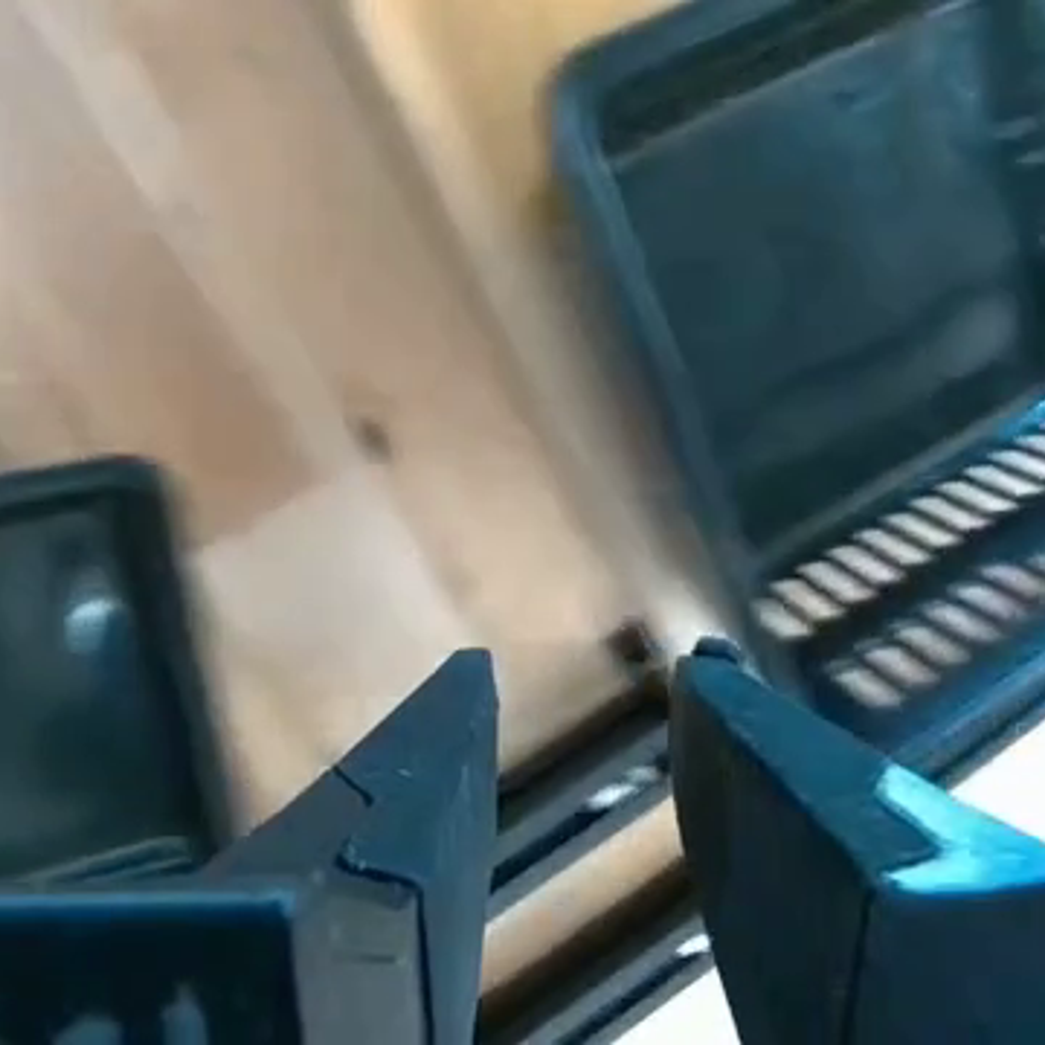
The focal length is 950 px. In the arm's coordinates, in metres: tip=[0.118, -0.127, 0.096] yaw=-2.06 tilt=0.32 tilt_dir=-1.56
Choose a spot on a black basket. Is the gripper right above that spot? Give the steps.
Black basket: pixel (1000, 230)
Where the gripper would land: (400, 507)
Offset right in the picture ≈ 0.164 m
Offset up in the picture ≈ 0.067 m
Picture right, in the arm's axes = (cos(yaw), sin(yaw)) = (cos(-2.06), sin(-2.06)) = (-0.470, -0.883)
Picture up, in the arm's axes = (-sin(yaw), cos(yaw)) = (0.883, -0.470)
Move = offset right × picture right + offset up × picture up = 0.164 × (-0.470, -0.883) + 0.067 × (0.883, -0.470) = (-0.018, -0.176) m
Goal = tip + move = (0.118, -0.127) + (-0.018, -0.176) = (0.100, -0.303) m
Distance to move = √((-0.018)² + (-0.176)²) = 0.177 m
Lined up (within 0.02 m)? 0.177 ≥ 0.02, so no
